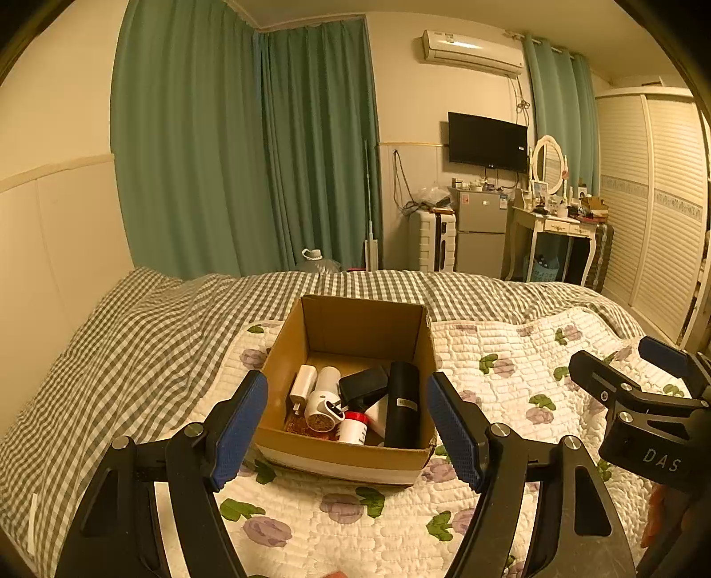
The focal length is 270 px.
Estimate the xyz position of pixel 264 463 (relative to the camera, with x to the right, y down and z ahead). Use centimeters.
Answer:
(-9.5, 18.7, 27.4)

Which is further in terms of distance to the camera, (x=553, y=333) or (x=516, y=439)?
(x=553, y=333)

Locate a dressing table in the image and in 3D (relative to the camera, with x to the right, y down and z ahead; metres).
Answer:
(560,227), at (1.644, -0.586, 1.532)

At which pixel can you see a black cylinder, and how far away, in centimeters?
(402, 405), 29.9 centimeters

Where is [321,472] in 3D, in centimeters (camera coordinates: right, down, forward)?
(-2.5, 18.3, 25.8)

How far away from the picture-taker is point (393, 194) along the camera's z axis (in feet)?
6.811

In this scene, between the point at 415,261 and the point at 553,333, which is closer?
the point at 553,333

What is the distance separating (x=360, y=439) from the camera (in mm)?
286

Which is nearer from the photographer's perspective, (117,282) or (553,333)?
(553,333)

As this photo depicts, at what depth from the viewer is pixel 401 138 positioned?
1861 millimetres

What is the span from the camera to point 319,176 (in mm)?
2087

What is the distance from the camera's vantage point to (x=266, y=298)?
22.53 inches

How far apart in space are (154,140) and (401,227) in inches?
74.90

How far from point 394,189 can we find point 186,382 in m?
2.108

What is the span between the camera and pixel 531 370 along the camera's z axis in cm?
38.5

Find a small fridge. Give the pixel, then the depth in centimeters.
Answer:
[482, 231], 175.5 centimeters

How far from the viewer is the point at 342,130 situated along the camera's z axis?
192.2 cm

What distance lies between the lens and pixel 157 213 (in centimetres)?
92.0

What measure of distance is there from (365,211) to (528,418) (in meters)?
2.147

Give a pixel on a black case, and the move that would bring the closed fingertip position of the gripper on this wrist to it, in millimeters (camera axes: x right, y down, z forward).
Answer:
(363, 383), offset (25, 67, 213)

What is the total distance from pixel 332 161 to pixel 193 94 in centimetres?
128.7

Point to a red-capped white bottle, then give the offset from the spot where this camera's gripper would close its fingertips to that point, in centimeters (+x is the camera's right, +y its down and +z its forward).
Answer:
(353, 427), offset (1.1, 10.9, 16.6)

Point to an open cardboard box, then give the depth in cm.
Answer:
(289, 351), 35.8 cm
